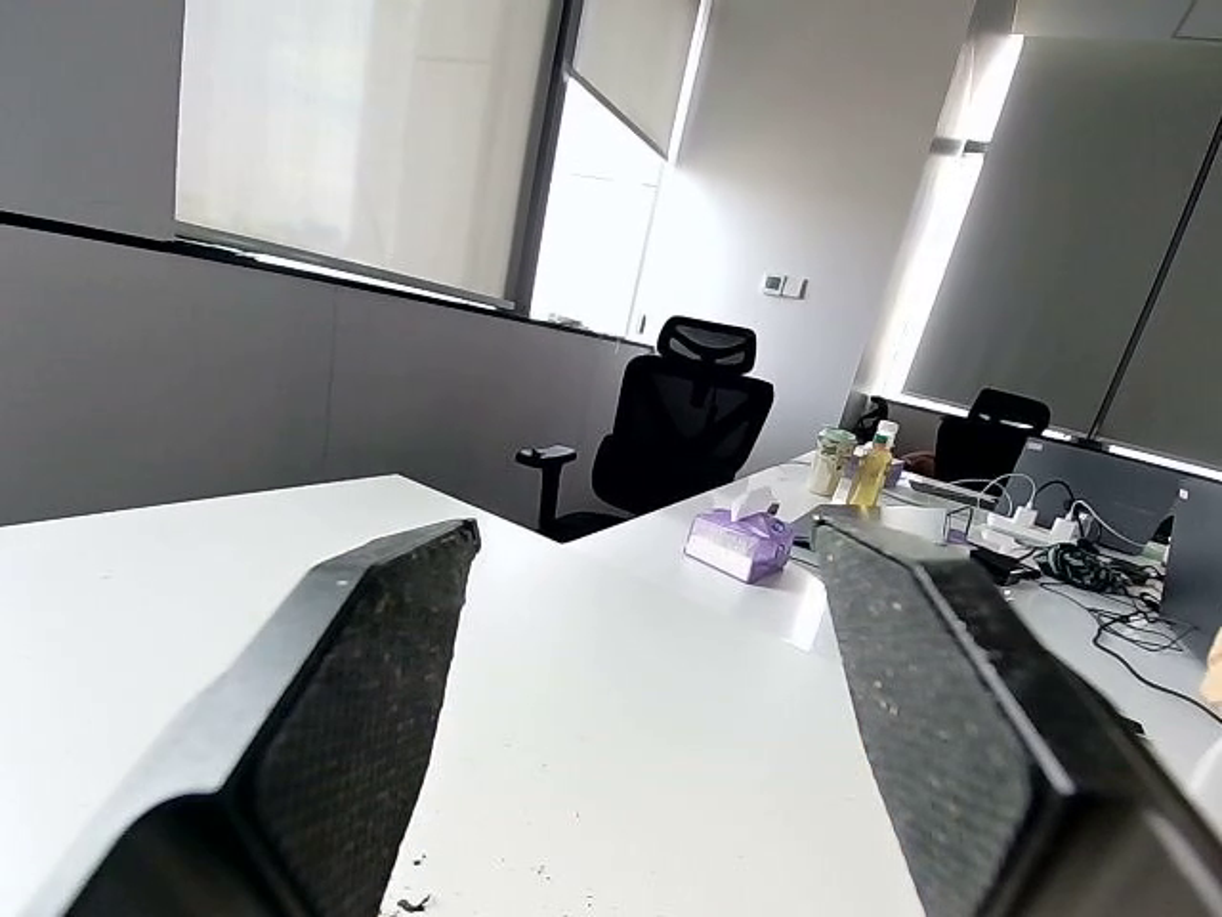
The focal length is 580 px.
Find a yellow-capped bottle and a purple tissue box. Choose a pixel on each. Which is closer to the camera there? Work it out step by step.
Yellow-capped bottle: pixel (875, 463), depth ≈ 117.9 cm
Purple tissue box: pixel (749, 549), depth ≈ 68.7 cm
Depths: 68.7 < 117.9
Closer: purple tissue box
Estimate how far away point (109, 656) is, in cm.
34.7
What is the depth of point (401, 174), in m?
1.431
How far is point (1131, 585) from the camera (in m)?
1.079
